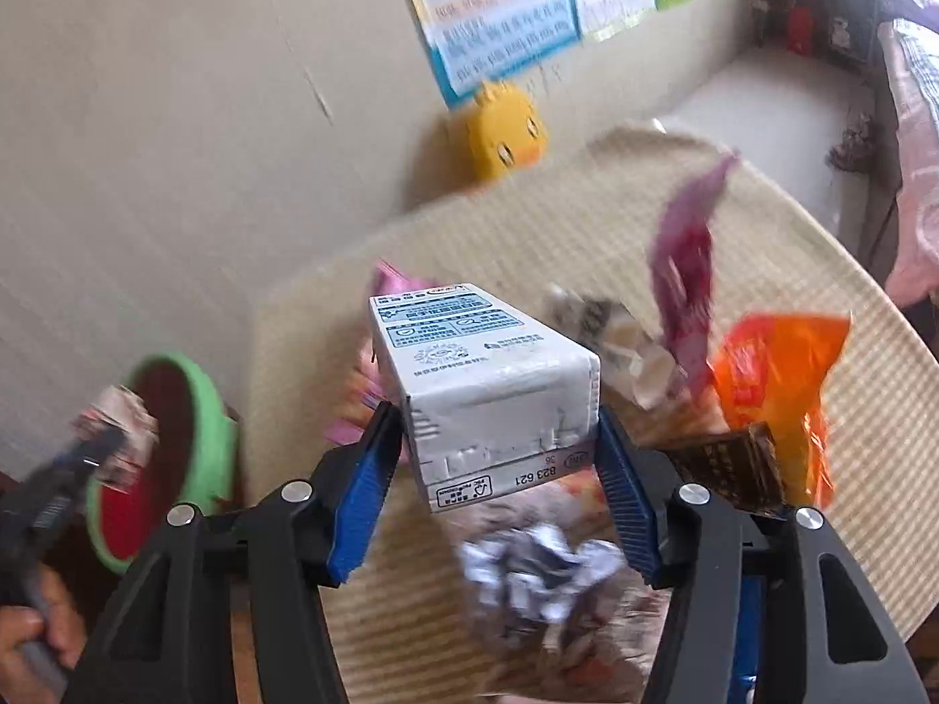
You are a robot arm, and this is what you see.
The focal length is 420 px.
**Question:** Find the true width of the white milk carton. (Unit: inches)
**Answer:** The white milk carton is roughly 2.0 inches across.

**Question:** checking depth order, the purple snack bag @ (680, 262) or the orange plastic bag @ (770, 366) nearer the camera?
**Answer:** Of the orange plastic bag @ (770, 366) and the purple snack bag @ (680, 262), the one nearer the lens is the orange plastic bag.

